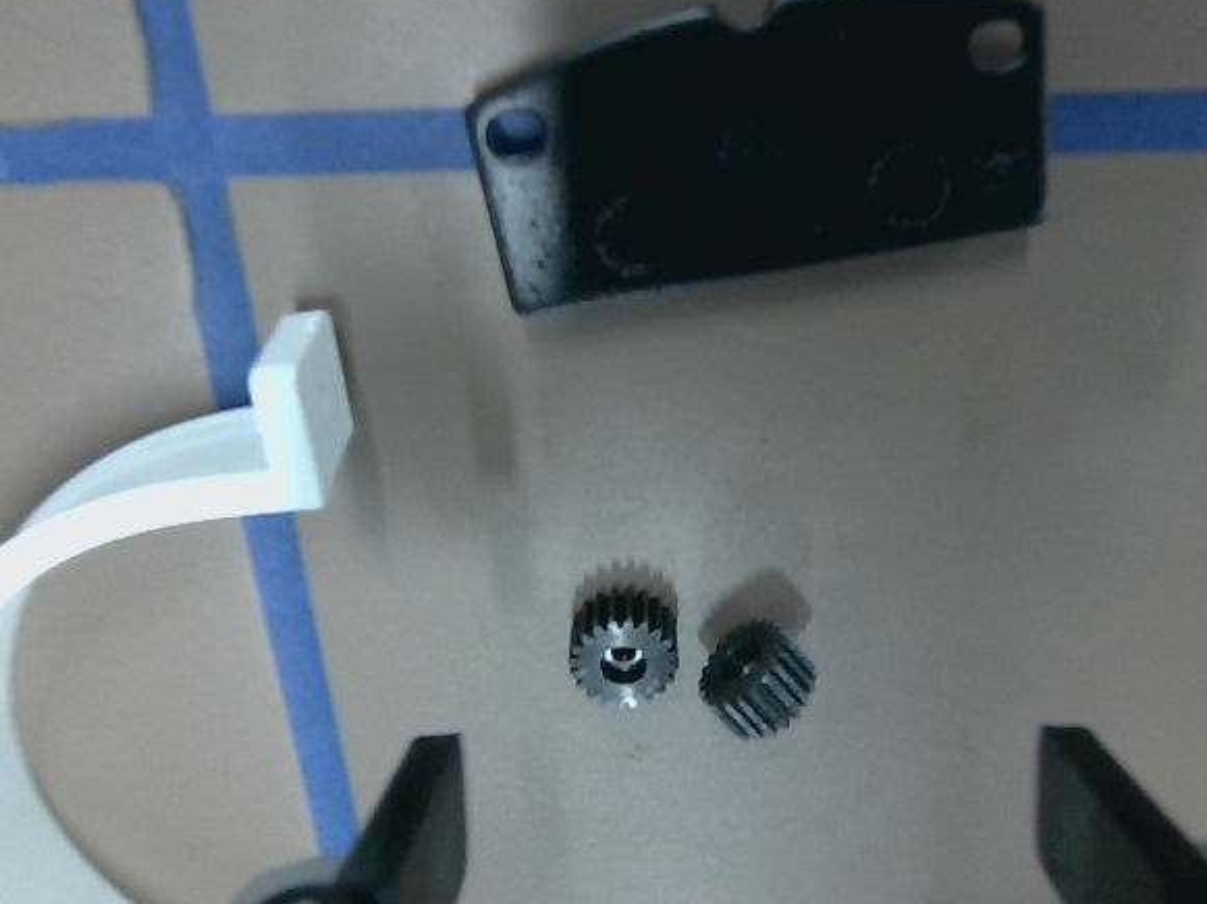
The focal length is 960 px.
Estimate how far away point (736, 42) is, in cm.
14.5
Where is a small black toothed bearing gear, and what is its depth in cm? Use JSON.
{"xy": [759, 676], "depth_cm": 19.1}
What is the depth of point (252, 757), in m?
0.206
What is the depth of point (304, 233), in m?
0.163
